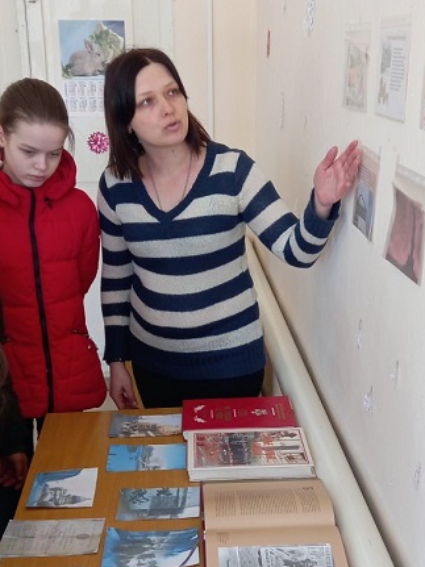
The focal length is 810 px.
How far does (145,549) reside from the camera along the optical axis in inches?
51.9

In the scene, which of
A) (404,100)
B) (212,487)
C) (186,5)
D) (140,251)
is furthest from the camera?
(186,5)

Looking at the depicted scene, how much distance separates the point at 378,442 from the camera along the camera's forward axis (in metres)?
1.34

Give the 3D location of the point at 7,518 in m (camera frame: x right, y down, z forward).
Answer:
(-0.55, 0.64, 2.16)

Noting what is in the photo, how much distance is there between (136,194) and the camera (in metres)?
1.86

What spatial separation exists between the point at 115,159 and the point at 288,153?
67cm

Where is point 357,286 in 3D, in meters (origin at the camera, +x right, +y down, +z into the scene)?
(0.27, 0.01, 1.49)

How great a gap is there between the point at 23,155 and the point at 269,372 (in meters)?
0.99

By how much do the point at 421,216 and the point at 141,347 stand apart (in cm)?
108

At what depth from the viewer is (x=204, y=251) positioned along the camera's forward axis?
6.06 feet

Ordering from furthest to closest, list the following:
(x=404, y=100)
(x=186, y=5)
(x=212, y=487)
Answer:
(x=186, y=5) → (x=212, y=487) → (x=404, y=100)

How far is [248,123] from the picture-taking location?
11.5ft

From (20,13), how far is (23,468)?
226 centimetres

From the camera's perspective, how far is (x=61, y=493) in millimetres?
1508

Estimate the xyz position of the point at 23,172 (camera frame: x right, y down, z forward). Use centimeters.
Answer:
(-42, -24, 185)

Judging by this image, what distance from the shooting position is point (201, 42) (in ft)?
11.4

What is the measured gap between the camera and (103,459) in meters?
1.65

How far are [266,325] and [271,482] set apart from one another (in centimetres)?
94

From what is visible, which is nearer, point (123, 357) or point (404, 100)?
point (404, 100)

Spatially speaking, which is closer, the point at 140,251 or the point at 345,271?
the point at 345,271

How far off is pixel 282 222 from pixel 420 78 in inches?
25.9

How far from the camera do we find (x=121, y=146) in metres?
1.84

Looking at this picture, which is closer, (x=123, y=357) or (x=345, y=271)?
(x=345, y=271)
